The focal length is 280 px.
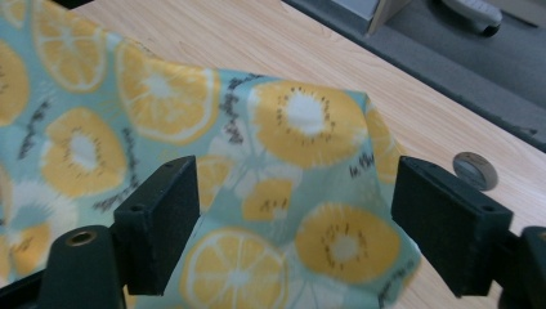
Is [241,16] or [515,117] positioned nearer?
[241,16]

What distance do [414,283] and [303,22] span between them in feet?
1.21

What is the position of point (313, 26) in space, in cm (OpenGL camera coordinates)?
(6.3, 19.4, -41.9)

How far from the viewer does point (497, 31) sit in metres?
1.40

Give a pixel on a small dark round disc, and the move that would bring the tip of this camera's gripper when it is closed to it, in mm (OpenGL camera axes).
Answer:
(473, 169), offset (216, -7, -197)

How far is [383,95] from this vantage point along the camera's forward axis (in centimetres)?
35.6

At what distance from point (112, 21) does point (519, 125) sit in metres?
1.41

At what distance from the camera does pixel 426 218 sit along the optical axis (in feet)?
0.27

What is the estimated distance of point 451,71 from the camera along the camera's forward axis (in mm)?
1238

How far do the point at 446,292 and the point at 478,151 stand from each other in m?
0.17

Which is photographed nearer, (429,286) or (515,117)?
(429,286)

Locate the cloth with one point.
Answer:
(160, 90)

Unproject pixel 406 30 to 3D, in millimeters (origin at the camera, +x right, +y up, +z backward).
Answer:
(661, 615, -1365)

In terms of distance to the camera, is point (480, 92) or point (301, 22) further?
point (480, 92)

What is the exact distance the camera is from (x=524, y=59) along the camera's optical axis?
1309 mm

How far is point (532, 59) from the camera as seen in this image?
1.31m

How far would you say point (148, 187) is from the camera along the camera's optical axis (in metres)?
0.08

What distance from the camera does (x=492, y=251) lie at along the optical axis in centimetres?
6.6

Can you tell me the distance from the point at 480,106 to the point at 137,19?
4.241 feet
